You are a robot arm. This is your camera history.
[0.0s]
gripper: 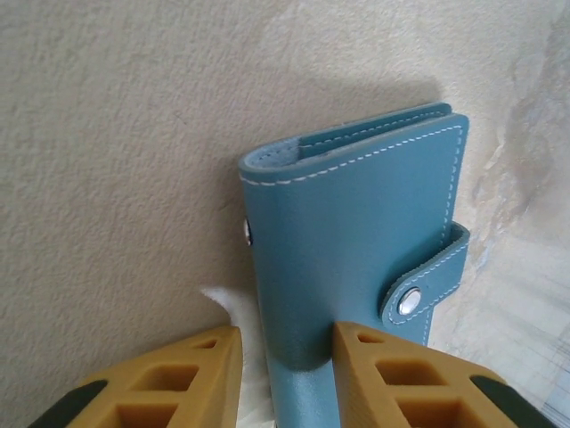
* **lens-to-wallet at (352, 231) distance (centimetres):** 8.2
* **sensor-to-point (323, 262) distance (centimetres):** 7.9
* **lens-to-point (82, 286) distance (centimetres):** 6.7
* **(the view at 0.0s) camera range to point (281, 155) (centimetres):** 7.6
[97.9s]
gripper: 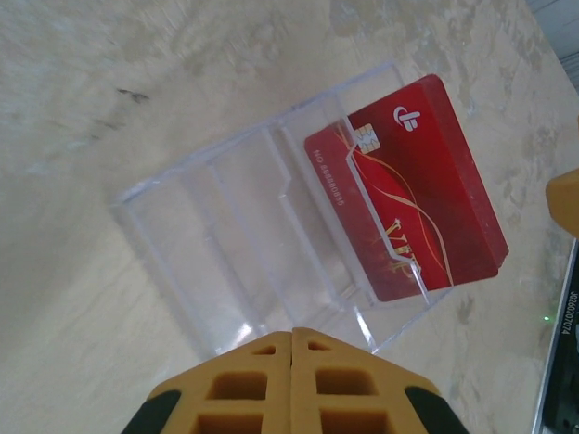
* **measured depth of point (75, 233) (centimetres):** 14.0
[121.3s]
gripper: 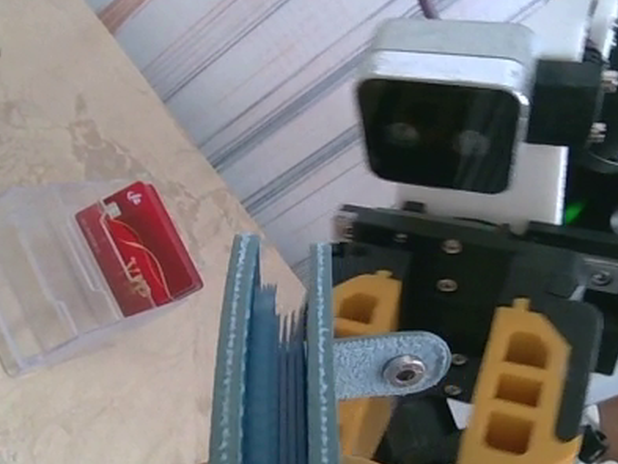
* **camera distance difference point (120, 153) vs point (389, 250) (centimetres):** 39.3
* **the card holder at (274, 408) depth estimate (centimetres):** 6.8
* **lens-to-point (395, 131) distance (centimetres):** 16.4
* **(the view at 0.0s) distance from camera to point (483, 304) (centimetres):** 21.0
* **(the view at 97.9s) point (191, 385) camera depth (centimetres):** 6.6
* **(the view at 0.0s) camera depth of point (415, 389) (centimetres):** 6.1
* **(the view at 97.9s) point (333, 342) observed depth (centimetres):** 8.3
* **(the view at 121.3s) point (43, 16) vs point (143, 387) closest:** point (143, 387)
